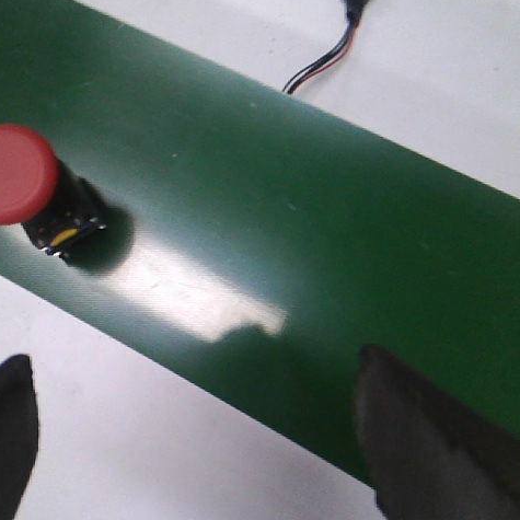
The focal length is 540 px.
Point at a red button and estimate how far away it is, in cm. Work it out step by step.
Position in the image: (7, 172)
Opposite edges: (7, 124), (7, 223)
Apparent size = 223 - 124 = 99 px
Physical size ~ 3.5 cm
Distance from the camera = focal length * physical size / apparent size = 540 * 3.5 / 99 = 19.1 cm
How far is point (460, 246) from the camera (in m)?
0.25
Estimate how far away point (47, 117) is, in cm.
28.0
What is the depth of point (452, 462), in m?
0.08
